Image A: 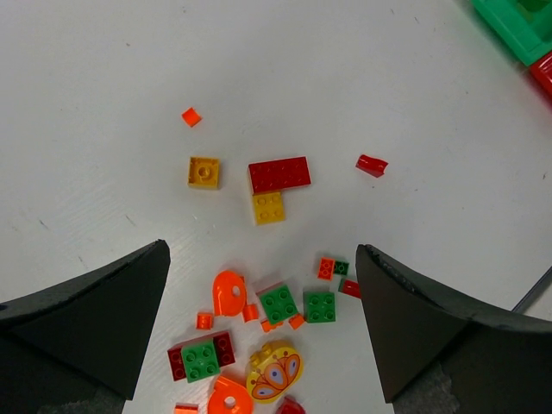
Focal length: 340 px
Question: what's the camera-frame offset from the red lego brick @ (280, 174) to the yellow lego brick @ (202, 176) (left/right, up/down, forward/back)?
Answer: left by 88 mm; down by 1 mm; forward by 12 mm

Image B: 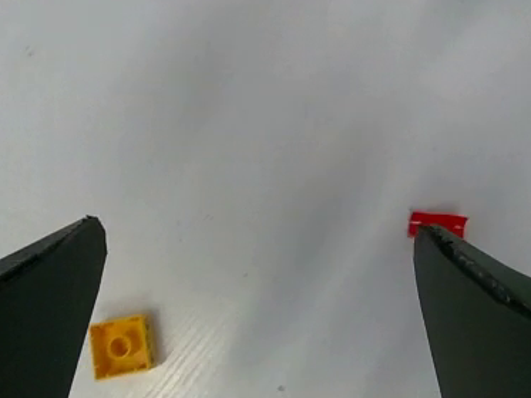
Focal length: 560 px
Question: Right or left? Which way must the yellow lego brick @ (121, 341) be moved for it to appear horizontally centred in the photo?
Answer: right

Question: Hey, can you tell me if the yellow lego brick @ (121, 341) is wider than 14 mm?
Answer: yes

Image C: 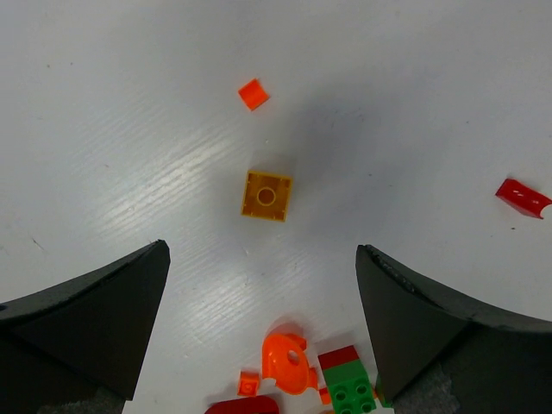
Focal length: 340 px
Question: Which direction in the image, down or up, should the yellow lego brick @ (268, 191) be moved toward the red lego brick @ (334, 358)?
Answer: down

